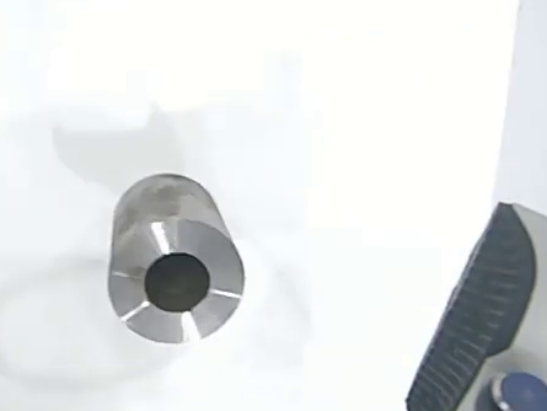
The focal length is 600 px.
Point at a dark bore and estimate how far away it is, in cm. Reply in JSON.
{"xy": [176, 277], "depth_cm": 16.1}
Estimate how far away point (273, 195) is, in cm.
20.8
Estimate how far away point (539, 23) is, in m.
0.759
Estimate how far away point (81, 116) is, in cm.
19.3
